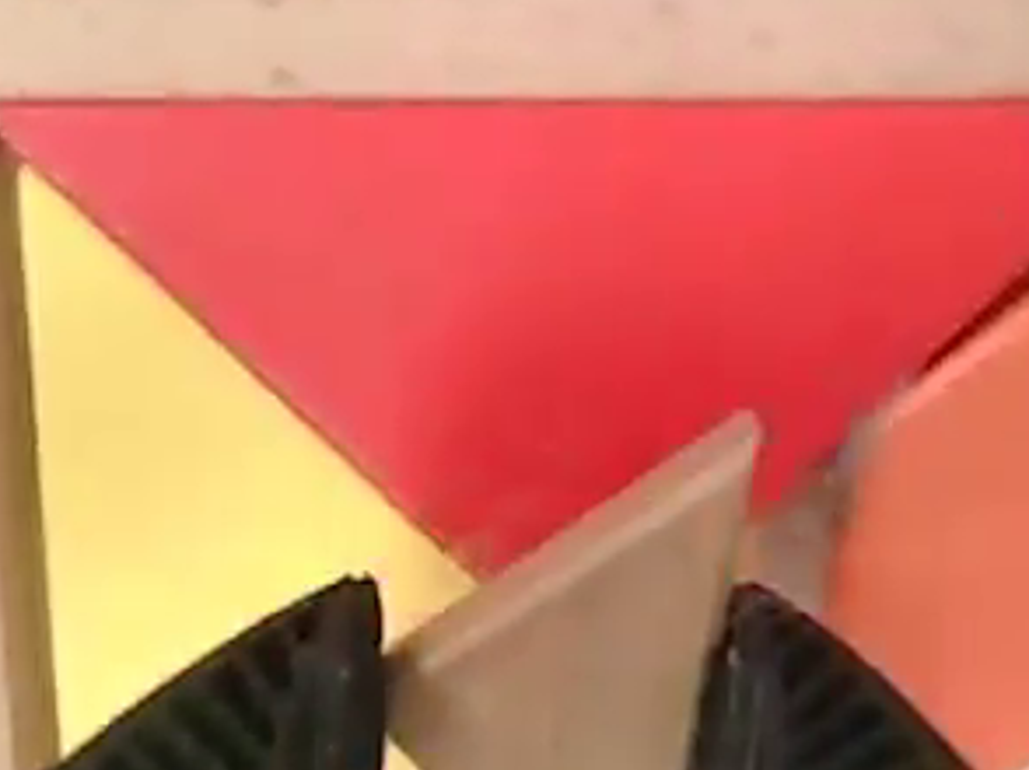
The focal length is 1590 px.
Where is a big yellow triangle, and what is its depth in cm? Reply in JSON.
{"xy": [201, 509], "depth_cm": 15.0}
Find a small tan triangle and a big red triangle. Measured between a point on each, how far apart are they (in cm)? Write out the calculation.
Small tan triangle: at (544, 701), depth: about 12.5 cm
Big red triangle: at (512, 299), depth: about 13.9 cm
Gap in the image plane: about 3.2 cm
Depth gap = 13.9 - 12.5 = 1.4 cm
Total distance = sqrt(gap in the image plane^2 + depth gap^2) = sqrt(3.2^2 + 1.4^2) = 3.5 cm
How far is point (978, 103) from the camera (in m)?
0.132
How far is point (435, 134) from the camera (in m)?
0.136
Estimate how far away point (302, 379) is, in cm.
14.2
